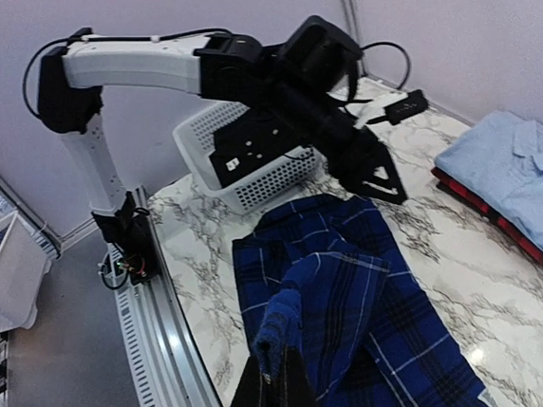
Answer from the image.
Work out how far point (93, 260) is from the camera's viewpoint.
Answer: 689 mm.
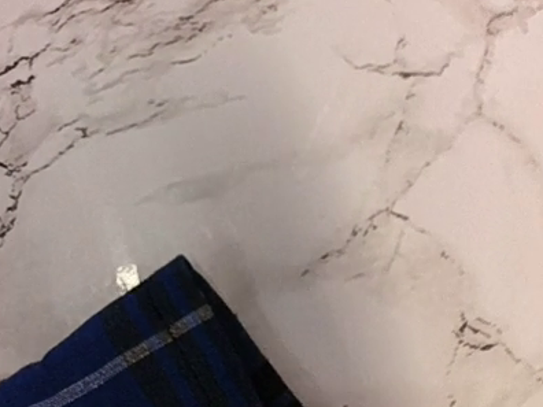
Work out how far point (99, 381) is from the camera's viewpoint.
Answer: 85 mm.
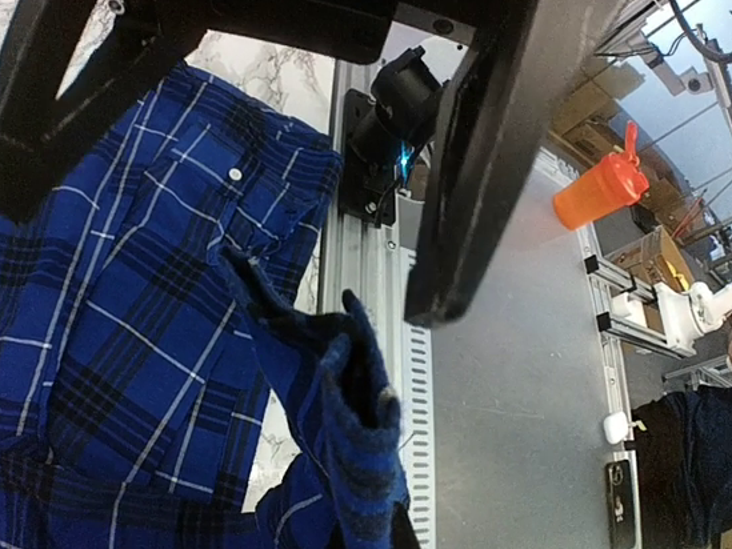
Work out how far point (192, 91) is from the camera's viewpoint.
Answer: 409 mm.
